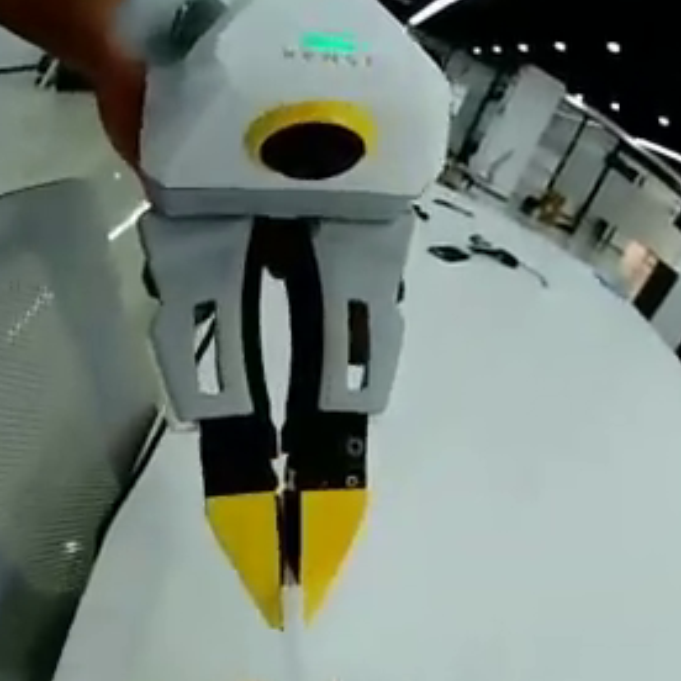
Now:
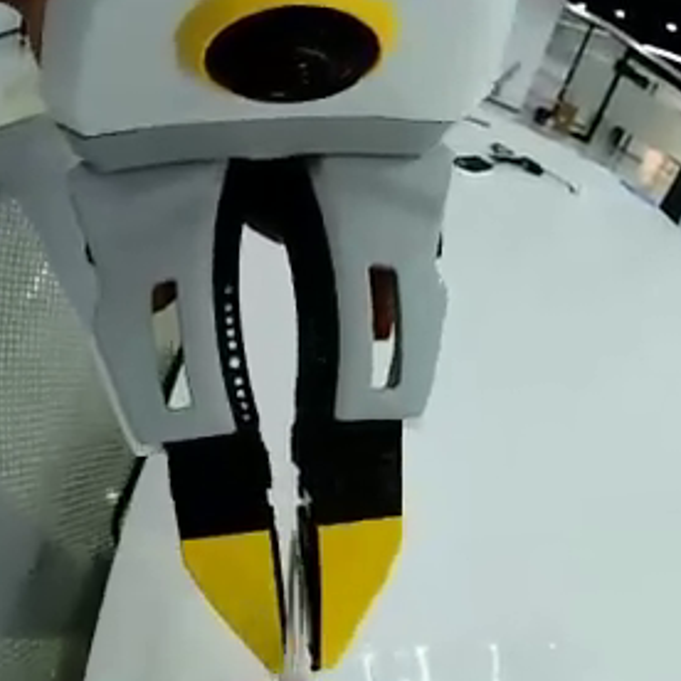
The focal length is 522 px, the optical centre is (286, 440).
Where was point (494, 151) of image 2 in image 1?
[473, 243]
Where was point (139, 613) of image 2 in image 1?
[98, 650]
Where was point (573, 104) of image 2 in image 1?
[561, 195]
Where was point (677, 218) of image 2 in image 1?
[649, 313]
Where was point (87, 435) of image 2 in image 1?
[64, 481]
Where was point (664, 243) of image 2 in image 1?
[633, 338]
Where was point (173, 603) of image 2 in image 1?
[130, 645]
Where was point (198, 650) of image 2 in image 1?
out of view
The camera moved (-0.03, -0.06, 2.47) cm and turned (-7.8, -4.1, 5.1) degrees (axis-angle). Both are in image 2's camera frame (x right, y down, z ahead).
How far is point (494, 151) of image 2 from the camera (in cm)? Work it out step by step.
Match in image 1: (473, 243)
Lens distortion: too large to triangulate
Depth ≈ 86.2 cm
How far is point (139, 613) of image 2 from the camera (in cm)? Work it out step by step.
Match in image 1: (98, 650)
Lens distortion: too large to triangulate
Depth ≈ 21.2 cm
